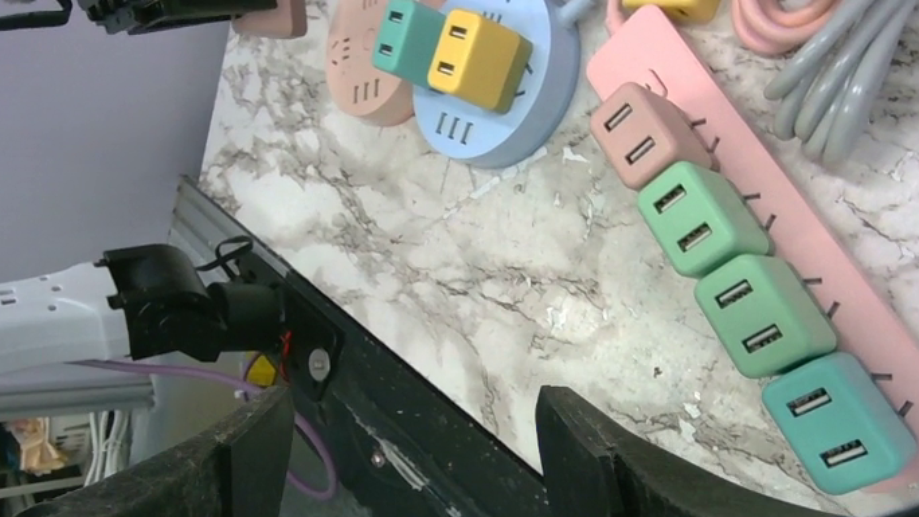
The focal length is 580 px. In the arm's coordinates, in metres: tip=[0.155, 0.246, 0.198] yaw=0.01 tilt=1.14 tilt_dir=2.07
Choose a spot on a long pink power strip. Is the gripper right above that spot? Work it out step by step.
Long pink power strip: at (646, 57)
Going straight down, the gripper lands at: (703, 375)
Offset right in the image ≈ -0.009 m
Offset up in the image ≈ 0.149 m
Image right, in the arm's axes = (cos(yaw), sin(yaw)) = (cos(0.01), sin(0.01)) = (1.000, 0.010)
Image up, in the arm's axes = (-sin(yaw), cos(yaw)) = (-0.010, 1.000)
Move = offset right · image right + offset up · image up = -0.009 · (1.000, 0.010) + 0.149 · (-0.010, 1.000) = (-0.010, 0.149) m
New position = tip + move = (0.155, 0.246) + (-0.010, 0.149) = (0.145, 0.395) m
Distance to move = √((-0.010)² + 0.149²) = 0.149 m
Lined up (within 0.02 m)? 0.149 ≥ 0.02, so no
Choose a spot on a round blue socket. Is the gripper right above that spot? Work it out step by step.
Round blue socket: at (488, 140)
Going straight down, the gripper lands at: (703, 375)
Offset right in the image ≈ -0.105 m
Offset up in the image ≈ 0.135 m
Image right, in the arm's axes = (cos(yaw), sin(yaw)) = (cos(0.01), sin(0.01)) = (1.000, 0.010)
Image up, in the arm's axes = (-sin(yaw), cos(yaw)) = (-0.010, 1.000)
Move = offset right · image right + offset up · image up = -0.105 · (1.000, 0.010) + 0.135 · (-0.010, 1.000) = (-0.106, 0.134) m
New position = tip + move = (0.155, 0.246) + (-0.106, 0.134) = (0.049, 0.380) m
Distance to move = √((-0.106)² + 0.134²) = 0.171 m
Lined up (within 0.02 m)? 0.171 ≥ 0.02, so no
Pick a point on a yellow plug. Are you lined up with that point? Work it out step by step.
Yellow plug: at (480, 57)
Going straight down, the gripper lands at: (703, 375)
Offset right in the image ≈ -0.078 m
Offset up in the image ≈ 0.161 m
Image right, in the arm's axes = (cos(yaw), sin(yaw)) = (cos(0.01), sin(0.01)) = (1.000, 0.010)
Image up, in the arm's axes = (-sin(yaw), cos(yaw)) = (-0.010, 1.000)
Move = offset right · image right + offset up · image up = -0.078 · (1.000, 0.010) + 0.161 · (-0.010, 1.000) = (-0.080, 0.160) m
New position = tip + move = (0.155, 0.246) + (-0.080, 0.160) = (0.075, 0.406) m
Distance to move = √((-0.080)² + 0.160²) = 0.179 m
Lined up (within 0.02 m)? 0.179 ≥ 0.02, so no
